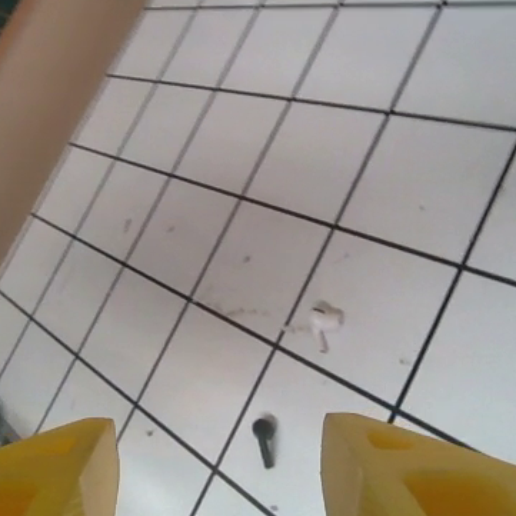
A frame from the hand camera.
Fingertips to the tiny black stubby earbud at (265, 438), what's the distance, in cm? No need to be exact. roughly 32 cm
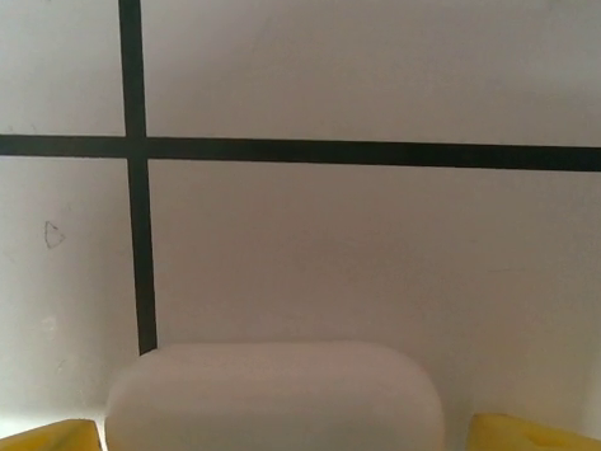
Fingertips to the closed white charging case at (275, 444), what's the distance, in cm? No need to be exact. roughly 1 cm
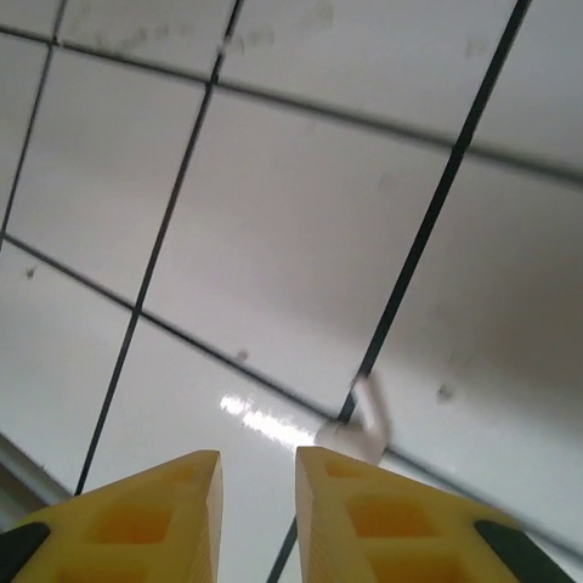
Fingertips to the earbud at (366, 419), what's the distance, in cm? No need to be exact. roughly 8 cm
